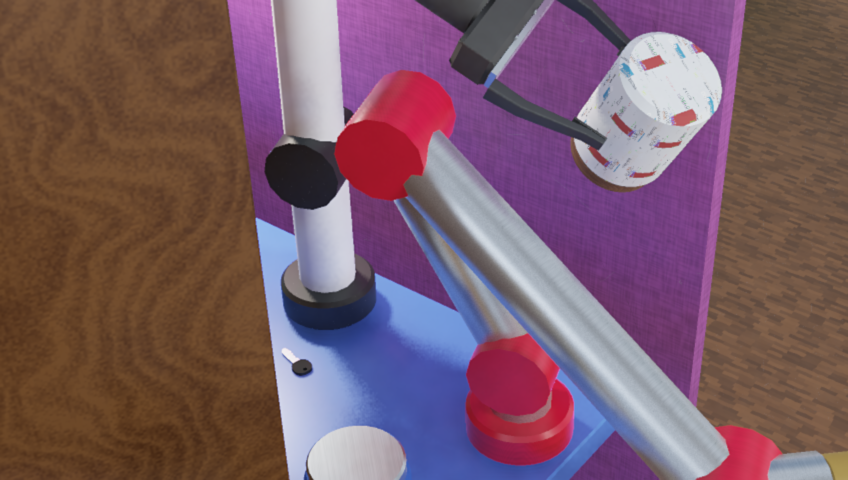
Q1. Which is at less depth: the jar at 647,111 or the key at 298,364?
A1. The jar

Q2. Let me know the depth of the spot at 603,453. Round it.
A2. 1.5 m

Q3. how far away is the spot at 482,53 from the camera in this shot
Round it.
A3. 1.1 m

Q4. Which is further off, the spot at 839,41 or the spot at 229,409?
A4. The spot at 839,41

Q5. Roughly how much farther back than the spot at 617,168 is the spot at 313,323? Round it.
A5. 0.2 m

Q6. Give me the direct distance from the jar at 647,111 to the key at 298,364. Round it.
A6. 0.4 m

